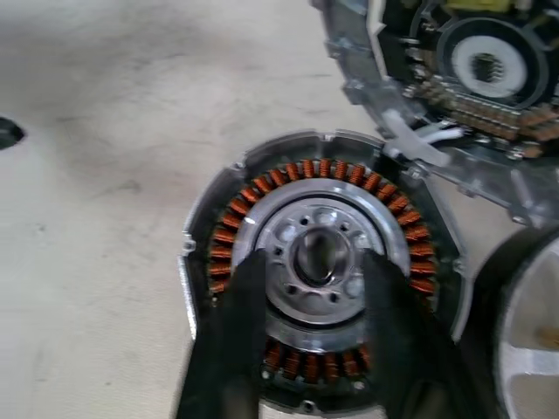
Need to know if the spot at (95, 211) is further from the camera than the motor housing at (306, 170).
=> yes
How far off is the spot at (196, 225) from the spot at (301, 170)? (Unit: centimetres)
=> about 4.3 centimetres
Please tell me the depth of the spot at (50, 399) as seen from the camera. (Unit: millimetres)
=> about 131 millimetres
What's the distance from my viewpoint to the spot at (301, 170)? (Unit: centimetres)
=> about 12.7 centimetres
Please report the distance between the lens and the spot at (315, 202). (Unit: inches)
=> about 4.7 inches
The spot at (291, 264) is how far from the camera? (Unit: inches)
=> about 4.5 inches
